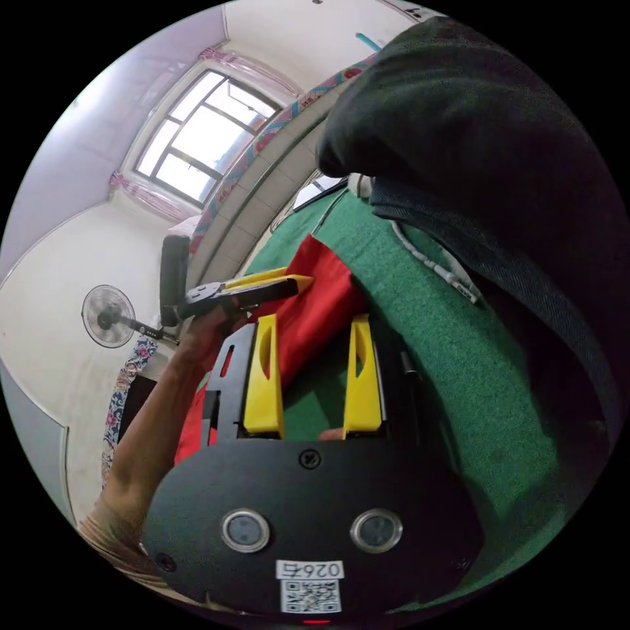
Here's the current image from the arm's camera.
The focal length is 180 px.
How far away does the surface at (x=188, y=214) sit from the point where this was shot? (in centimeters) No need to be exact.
Somewhere near 227 cm.
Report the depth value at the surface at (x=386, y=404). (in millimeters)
I'd estimate 66 mm.
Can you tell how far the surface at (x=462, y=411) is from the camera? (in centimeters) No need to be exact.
About 8 cm from the camera.
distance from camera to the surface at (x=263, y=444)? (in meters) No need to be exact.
The camera is 0.05 m from the surface at (x=263, y=444).
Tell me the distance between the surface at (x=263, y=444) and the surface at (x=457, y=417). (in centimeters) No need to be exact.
It comes to 11 cm.
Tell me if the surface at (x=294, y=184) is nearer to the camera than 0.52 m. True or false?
False
